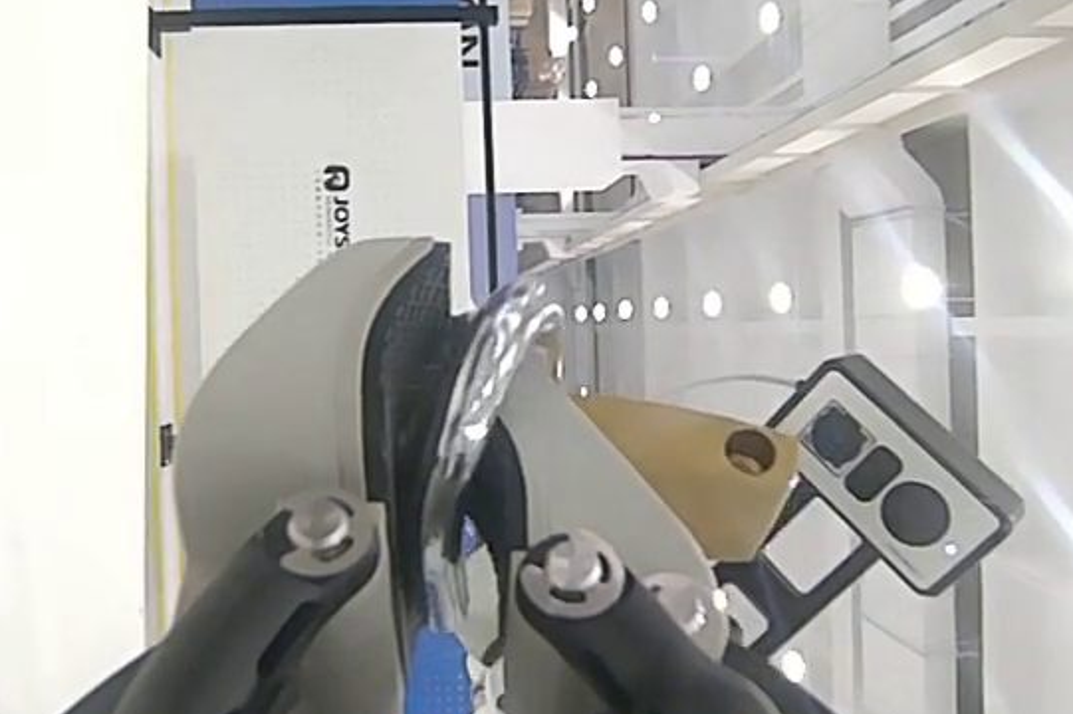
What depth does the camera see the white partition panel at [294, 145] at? 3219 millimeters
